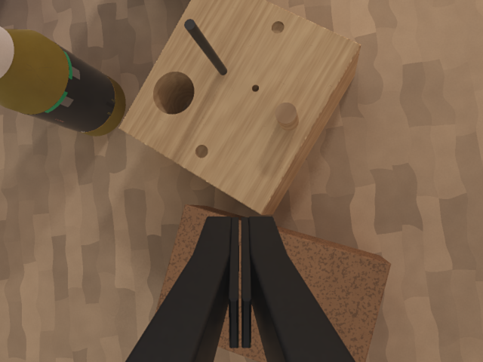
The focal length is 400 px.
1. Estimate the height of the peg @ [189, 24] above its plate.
roughly 6 centimeters
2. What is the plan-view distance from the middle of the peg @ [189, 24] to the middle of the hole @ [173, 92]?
roughly 3 centimeters
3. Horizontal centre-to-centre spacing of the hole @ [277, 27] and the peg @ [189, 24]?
roughly 4 centimeters
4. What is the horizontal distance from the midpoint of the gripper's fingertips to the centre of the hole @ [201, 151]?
roughly 6 centimeters
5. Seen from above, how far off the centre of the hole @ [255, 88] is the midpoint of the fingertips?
roughly 8 centimeters
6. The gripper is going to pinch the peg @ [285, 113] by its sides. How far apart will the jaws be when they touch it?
roughly 1 centimeter
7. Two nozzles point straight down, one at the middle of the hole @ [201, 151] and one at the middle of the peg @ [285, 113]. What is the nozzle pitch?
roughly 5 centimeters
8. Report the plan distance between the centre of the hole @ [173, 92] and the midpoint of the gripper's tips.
roughly 10 centimeters
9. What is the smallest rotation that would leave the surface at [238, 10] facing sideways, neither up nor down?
roughly 90°
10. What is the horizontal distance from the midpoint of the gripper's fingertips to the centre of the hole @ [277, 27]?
roughly 11 centimeters
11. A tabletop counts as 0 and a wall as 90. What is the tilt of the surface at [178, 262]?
roughly 0°
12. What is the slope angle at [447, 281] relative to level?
roughly 0°
